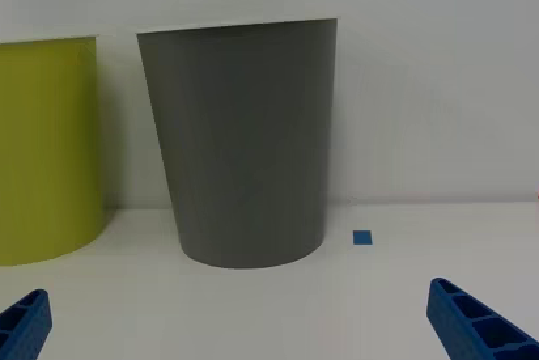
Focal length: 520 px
The gray bin at [245, 139]: which way does the yellow-green bin at [13, 153] have to move to get there, right or left? right
Is the gray bin at [245, 139] over 0.1 metres wide? Answer yes or no. yes
